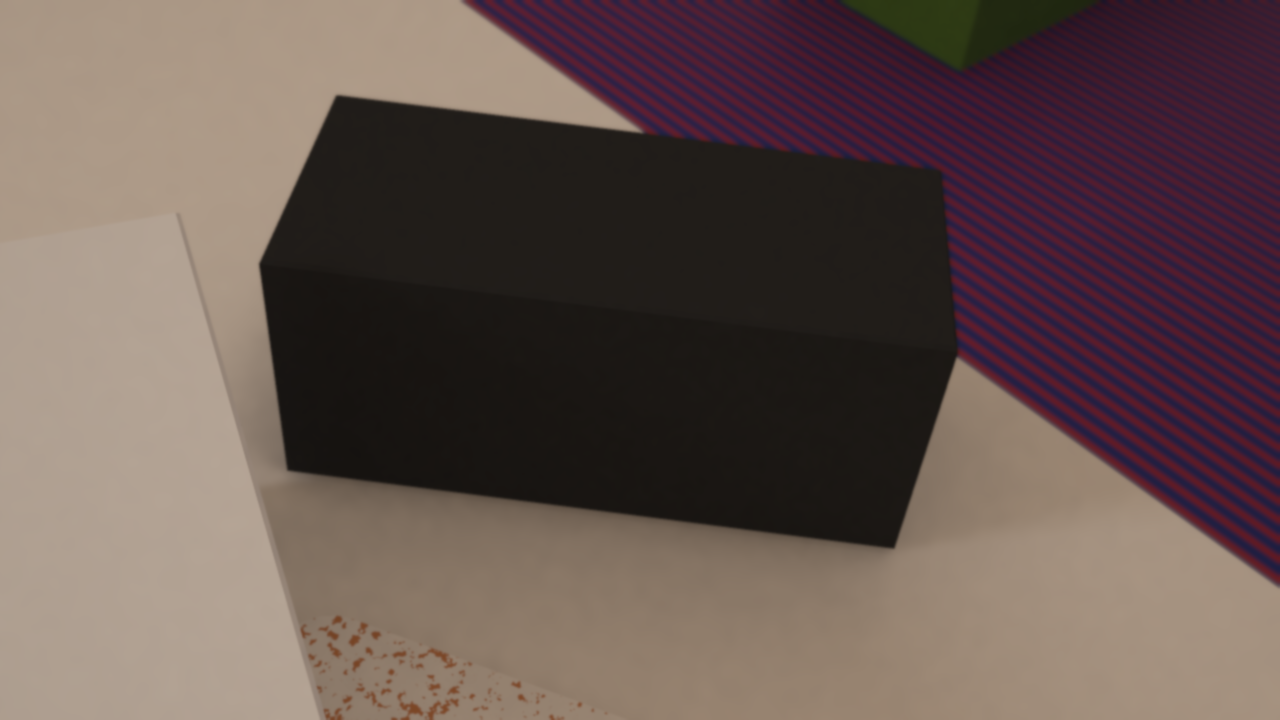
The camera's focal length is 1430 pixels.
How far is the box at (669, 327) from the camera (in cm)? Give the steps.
Actual size ≈ 13.4 cm
Edge pixels: (261, 277), (954, 363)
Apparent size = √((954 - 261)² + (363 - 277)²) = 698 px
Distance from the camera = focal length × actual size / apparent size = 1430 × 13.4 / 698 = 27.5 cm
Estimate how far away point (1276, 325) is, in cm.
139.7
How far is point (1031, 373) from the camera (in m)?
1.32
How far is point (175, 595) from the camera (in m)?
0.20
